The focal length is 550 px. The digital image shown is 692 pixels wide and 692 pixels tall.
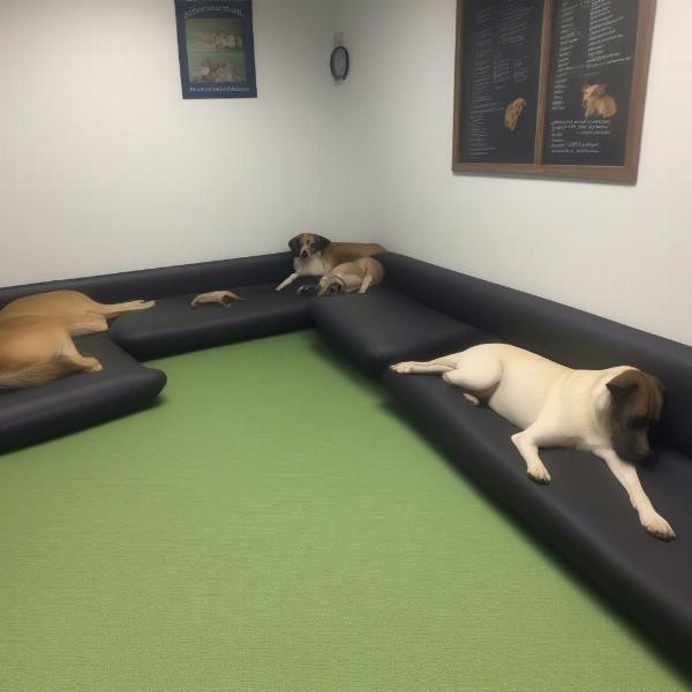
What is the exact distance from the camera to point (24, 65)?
12.2 ft

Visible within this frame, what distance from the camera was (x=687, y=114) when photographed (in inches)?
85.0

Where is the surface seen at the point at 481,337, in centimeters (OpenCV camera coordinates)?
(78, -5, 321)

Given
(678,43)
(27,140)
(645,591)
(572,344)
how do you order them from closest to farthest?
(645,591), (678,43), (572,344), (27,140)

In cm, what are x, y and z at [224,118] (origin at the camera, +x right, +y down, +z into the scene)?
(-97, -181, 439)

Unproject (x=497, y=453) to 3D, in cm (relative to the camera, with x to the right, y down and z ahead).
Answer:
(59, 42, 216)

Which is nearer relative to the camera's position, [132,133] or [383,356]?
[383,356]

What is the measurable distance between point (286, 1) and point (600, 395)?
3993mm

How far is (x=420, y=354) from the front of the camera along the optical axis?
10.0 feet

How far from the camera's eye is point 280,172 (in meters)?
4.72

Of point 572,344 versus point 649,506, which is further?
point 572,344

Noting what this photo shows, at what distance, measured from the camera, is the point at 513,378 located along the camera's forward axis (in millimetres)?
2449

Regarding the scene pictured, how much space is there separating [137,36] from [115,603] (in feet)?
12.5

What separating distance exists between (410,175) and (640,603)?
328 cm

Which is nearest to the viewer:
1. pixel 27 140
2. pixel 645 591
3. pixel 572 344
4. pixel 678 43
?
pixel 645 591

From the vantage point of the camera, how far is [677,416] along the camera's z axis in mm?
2121

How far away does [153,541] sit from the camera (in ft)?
6.95

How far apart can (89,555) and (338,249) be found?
3.11 meters

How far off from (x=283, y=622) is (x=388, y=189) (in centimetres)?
347

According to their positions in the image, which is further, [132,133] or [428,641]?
[132,133]

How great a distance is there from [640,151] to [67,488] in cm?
288

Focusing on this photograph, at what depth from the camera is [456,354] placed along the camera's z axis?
2822 mm

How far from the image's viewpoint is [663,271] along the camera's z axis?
7.71ft
